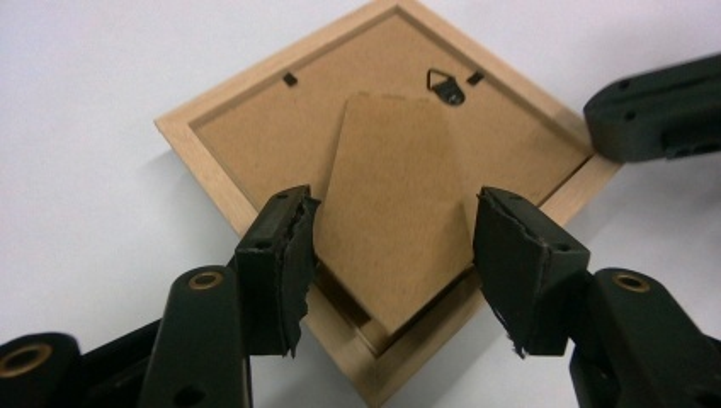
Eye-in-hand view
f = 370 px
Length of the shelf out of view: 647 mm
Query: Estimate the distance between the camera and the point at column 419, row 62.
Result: 152 millimeters.
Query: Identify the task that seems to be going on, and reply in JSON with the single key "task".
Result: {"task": "grasping the stand on the back of a picture frame"}
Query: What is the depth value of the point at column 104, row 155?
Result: 163 millimeters.
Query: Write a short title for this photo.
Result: Robot gripper over a picture frame's back
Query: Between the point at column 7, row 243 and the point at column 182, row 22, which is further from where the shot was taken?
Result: The point at column 182, row 22.
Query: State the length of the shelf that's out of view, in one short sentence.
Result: The shelf is 647 mm long.
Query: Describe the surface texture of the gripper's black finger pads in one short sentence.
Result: The black pads look rough, with ragged, frayed edges.
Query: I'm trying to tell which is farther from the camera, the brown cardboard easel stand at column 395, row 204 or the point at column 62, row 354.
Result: The brown cardboard easel stand at column 395, row 204.
